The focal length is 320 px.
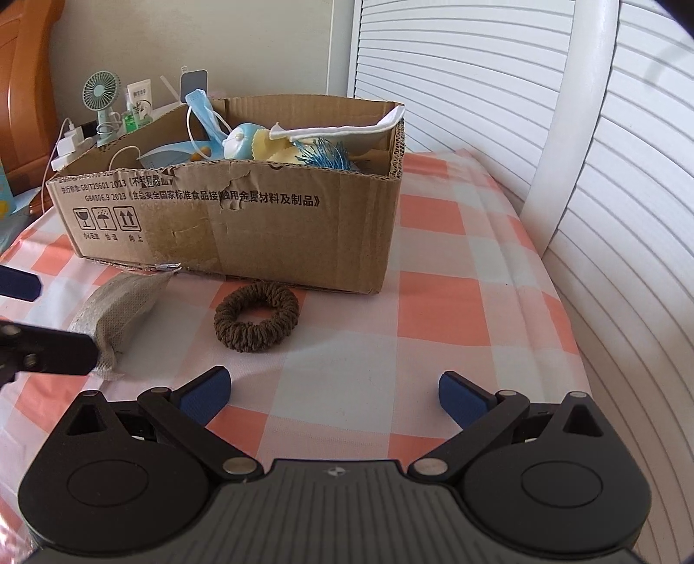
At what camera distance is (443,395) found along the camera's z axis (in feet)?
0.45

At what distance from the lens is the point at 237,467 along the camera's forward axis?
6.0 centimetres

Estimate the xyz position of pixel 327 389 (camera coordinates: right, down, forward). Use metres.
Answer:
(-0.005, 0.044, 0.148)

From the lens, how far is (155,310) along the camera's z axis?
17.6 centimetres

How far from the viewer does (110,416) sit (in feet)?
0.23

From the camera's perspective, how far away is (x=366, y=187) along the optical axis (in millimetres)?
138

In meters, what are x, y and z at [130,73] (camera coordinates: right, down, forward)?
(-0.579, -0.621, 0.595)

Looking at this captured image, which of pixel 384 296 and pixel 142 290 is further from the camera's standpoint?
pixel 384 296

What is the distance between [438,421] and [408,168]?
278 millimetres

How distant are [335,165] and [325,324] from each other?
0.408 ft

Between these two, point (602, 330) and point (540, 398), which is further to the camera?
point (602, 330)

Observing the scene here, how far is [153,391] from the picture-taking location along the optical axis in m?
0.09

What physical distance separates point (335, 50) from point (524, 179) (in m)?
0.72

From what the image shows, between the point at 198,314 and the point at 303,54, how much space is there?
88.5cm

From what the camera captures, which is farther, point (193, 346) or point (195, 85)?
point (195, 85)

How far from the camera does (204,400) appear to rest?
113mm

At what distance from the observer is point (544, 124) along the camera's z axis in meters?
0.27
